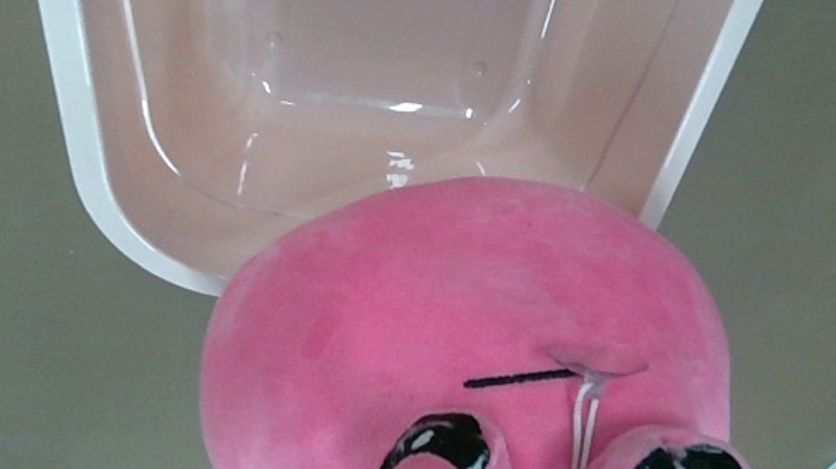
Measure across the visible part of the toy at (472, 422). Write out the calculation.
Physical size ≈ 15.5 cm
Edge pixels: (207, 435), (728, 410)
Apparent size = √((728 − 207)² + (435 − 410)²) = 522 px
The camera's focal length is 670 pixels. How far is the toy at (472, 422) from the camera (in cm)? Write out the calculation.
Depth = focal length × physical size / apparent size = 670 × 15.5 / 522 = 19.9 cm
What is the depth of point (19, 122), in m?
0.365
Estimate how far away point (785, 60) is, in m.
0.419
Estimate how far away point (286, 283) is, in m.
0.205
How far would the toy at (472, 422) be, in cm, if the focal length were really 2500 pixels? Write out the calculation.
Depth = focal length × physical size / apparent size = 2500 × 15.5 / 522 = 74.2 cm
